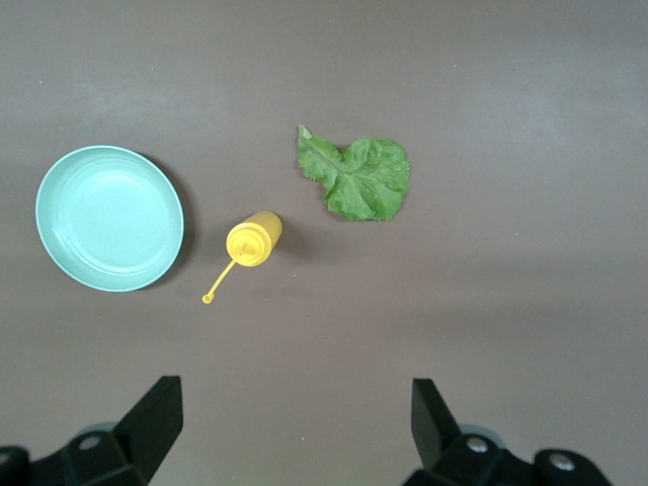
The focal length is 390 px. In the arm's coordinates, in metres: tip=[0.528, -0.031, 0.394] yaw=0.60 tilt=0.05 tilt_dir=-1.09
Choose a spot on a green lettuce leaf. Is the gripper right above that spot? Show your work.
Green lettuce leaf: at (362, 179)
Going straight down, the gripper lands at: (317, 241)
Offset right in the picture ≈ 0.062 m
Offset up in the picture ≈ 0.086 m
Picture right, in the arm's axes = (cos(yaw), sin(yaw)) = (cos(0.60), sin(0.60)) = (0.825, 0.565)
Picture up, in the arm's axes = (-sin(yaw), cos(yaw)) = (-0.565, 0.825)
Move = offset right × picture right + offset up × picture up = 0.062 × (0.825, 0.565) + 0.086 × (-0.565, 0.825) = (0.003, 0.106) m
Goal = tip + move = (0.528, -0.031) + (0.003, 0.106) = (0.531, 0.075) m
Length of the move = √(0.003² + 0.106²) = 0.106 m
Lined up (within 0.02 m)? 0.106 ≥ 0.02, so no
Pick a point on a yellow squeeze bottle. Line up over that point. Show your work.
Yellow squeeze bottle: at (253, 238)
Going straight down, the gripper lands at: (317, 241)
Offset right in the picture ≈ -0.062 m
Offset up in the picture ≈ 0.028 m
Picture right, in the arm's axes = (cos(yaw), sin(yaw)) = (cos(0.60), sin(0.60)) = (0.825, 0.565)
Picture up, in the arm's axes = (-sin(yaw), cos(yaw)) = (-0.565, 0.825)
Move = offset right × picture right + offset up × picture up = -0.062 × (0.825, 0.565) + 0.028 × (-0.565, 0.825) = (-0.067, -0.012) m
Goal = tip + move = (0.528, -0.031) + (-0.067, -0.012) = (0.461, -0.043) m
Length of the move = √((-0.067)² + (-0.012)²) = 0.068 m
Lined up before the move (within 0.02 m)? 0.068 ≥ 0.02, so no
